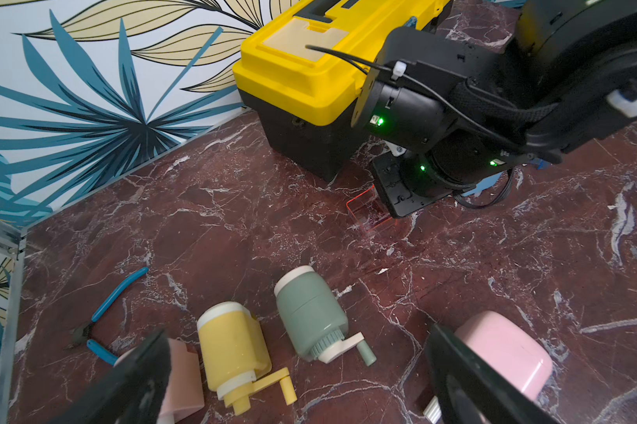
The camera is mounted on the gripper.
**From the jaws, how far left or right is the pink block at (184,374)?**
Left by 4.6 inches

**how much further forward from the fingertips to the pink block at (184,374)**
About 3.8 inches

